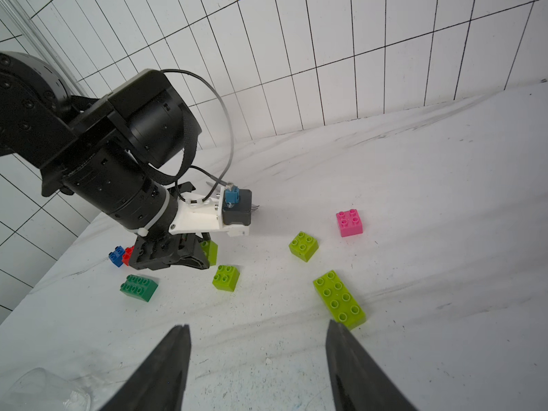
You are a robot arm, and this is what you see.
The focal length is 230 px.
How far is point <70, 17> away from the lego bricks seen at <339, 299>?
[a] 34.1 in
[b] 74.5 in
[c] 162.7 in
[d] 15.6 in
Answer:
[a] 34.1 in
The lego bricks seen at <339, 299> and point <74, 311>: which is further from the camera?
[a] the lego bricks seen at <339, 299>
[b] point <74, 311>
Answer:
[b] point <74, 311>
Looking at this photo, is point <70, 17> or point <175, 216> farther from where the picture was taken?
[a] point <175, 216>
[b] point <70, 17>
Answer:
[b] point <70, 17>
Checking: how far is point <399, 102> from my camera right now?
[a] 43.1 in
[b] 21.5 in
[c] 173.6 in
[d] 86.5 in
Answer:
[b] 21.5 in
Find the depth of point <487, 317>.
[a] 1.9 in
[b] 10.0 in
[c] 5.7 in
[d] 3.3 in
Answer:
[b] 10.0 in
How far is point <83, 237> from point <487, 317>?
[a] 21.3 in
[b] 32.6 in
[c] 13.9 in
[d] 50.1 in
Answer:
[b] 32.6 in
